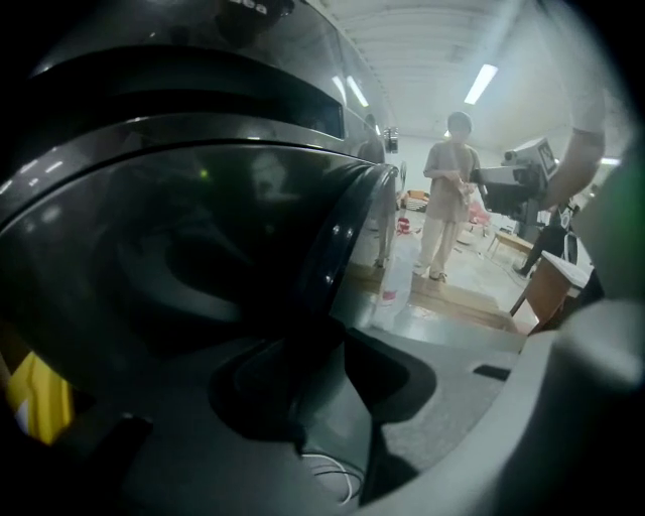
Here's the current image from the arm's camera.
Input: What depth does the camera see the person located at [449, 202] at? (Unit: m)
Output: Maybe 1.081 metres.
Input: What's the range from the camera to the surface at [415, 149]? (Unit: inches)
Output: Approximately 169.1 inches.
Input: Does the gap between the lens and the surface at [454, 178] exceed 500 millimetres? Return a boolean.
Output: True
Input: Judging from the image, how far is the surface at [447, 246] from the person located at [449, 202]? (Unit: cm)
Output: Roughly 45.9 centimetres.
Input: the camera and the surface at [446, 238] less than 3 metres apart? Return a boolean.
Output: True
